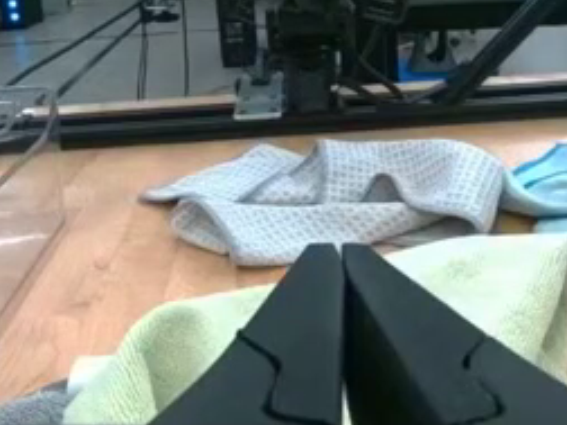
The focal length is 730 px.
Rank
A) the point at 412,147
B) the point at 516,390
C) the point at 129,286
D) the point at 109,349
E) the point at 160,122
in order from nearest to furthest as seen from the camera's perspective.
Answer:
the point at 516,390
the point at 109,349
the point at 129,286
the point at 412,147
the point at 160,122

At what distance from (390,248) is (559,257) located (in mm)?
174

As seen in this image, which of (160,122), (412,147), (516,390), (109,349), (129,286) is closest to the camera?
(516,390)

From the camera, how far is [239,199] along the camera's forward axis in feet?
1.799

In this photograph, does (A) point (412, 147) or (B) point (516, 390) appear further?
(A) point (412, 147)

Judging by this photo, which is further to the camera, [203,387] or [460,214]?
[460,214]

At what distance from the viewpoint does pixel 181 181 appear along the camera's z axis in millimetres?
613

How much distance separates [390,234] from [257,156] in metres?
0.166

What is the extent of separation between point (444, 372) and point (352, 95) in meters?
0.726

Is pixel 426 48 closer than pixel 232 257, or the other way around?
pixel 232 257

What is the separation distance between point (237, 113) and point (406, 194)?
0.289 m

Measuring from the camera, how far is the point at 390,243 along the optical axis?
51.1 centimetres

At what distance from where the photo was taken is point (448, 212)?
1.607 feet

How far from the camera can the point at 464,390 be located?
65 millimetres

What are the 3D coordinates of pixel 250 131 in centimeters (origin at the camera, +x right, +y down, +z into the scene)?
(-3.4, -8.4, 74.7)

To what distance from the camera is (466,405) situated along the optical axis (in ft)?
0.205

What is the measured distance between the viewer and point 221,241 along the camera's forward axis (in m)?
0.511

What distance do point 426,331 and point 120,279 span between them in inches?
17.16

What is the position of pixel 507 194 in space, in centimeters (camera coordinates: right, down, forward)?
(16.0, -1.4, 52.6)

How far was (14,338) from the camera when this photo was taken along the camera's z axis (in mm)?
436

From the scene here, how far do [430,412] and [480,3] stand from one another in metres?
1.113

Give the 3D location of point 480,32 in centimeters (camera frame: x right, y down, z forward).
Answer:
(30.5, -28.1, 111.7)

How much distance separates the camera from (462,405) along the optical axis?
63 millimetres
